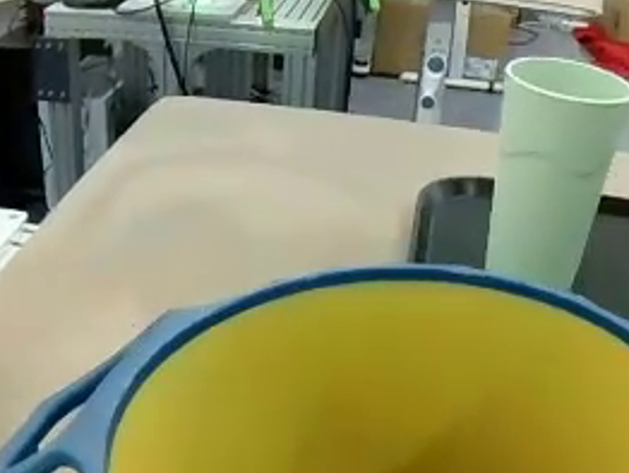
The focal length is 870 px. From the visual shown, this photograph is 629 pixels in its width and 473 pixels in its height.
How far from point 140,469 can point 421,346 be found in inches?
1.86

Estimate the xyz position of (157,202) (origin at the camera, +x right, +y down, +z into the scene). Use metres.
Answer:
(-0.131, -0.028, 0.714)

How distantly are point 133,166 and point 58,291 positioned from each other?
211 millimetres

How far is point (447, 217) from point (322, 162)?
14.6cm

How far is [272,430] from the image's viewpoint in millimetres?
131

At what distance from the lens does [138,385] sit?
0.355 feet

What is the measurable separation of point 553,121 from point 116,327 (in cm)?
31.1

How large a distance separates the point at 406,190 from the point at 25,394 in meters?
0.391

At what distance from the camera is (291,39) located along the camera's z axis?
68.15 inches

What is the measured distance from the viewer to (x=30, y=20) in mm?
2250

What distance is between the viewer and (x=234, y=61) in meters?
2.181

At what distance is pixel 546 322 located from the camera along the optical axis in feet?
0.398

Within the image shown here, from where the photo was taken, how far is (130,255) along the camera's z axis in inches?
25.29

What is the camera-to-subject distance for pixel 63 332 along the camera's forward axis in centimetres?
55.3

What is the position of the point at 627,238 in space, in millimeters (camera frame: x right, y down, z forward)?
(264, 1, 701)

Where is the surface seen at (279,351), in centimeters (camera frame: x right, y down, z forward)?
(-0.5, 1.7, 12.8)

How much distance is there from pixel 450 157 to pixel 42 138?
1.511 m

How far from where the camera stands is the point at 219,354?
0.121m
